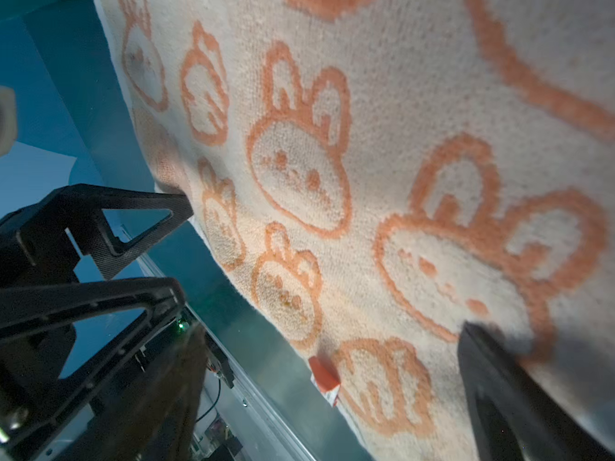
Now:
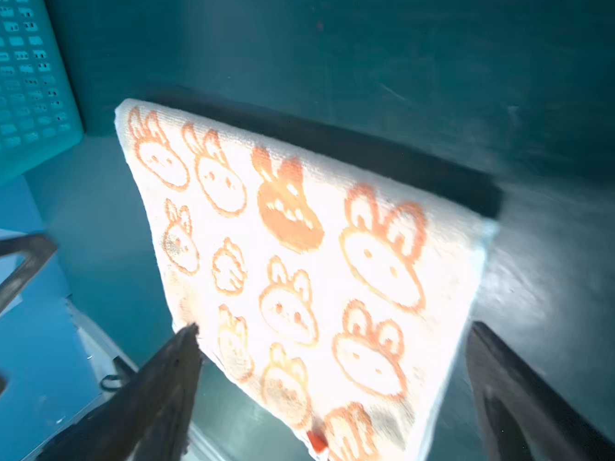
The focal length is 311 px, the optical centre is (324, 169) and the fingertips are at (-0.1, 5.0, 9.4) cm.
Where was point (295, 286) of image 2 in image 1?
[314, 114]
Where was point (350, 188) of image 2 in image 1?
out of view
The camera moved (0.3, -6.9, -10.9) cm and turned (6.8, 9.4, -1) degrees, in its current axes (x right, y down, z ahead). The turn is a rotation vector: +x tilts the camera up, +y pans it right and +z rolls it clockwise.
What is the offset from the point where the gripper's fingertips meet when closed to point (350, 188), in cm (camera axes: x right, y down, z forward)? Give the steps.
Same point in image 1: out of view, so can't triangulate
Depth ≈ 14.0 cm
Right of the camera = (x - centre x) * depth / focal length = (350 - 324) * 14.0 / 311 = 1.2 cm
Down from the camera = (y - centre y) * depth / focal length = (188 - 169) * 14.0 / 311 = 0.9 cm
Offset = (right, down, depth) - fingertips = (1.2, 0.9, 14.0) - (-0.1, 5.0, 9.4) = (1.3, -4.1, 4.6) cm
Between the fingers? no
